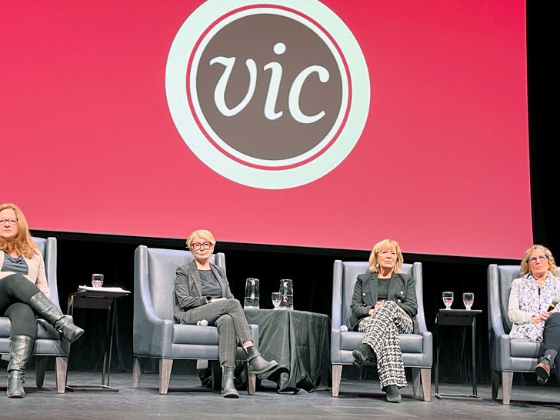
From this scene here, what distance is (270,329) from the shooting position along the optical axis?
14.3ft

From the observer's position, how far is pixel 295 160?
210 inches

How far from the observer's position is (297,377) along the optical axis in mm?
4347

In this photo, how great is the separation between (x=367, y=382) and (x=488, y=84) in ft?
7.60

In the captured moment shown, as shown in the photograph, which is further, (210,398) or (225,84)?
(225,84)

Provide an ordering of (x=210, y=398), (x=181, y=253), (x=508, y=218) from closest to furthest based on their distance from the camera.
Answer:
(x=210, y=398), (x=181, y=253), (x=508, y=218)

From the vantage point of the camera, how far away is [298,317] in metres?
4.39

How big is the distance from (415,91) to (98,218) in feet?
7.76

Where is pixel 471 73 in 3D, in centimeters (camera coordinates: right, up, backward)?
(138, 98, -569)

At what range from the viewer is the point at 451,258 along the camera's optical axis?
5.40 meters

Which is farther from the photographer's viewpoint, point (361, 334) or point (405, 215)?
point (405, 215)

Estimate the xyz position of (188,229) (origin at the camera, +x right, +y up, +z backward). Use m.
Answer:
(-0.59, -0.13, -5.06)

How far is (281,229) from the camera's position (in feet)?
17.2

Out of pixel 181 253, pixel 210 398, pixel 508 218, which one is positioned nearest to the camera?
pixel 210 398

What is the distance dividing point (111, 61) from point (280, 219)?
4.90 feet

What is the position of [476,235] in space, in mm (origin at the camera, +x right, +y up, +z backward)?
(1360, -173, -5490)

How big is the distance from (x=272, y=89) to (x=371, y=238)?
1209mm

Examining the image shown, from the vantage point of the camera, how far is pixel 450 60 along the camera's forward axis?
18.6ft

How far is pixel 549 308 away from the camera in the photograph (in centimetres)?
442

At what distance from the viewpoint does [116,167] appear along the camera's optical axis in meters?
4.92

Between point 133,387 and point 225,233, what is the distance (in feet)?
4.19

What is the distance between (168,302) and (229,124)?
4.45 ft

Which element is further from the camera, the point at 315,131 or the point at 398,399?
the point at 315,131
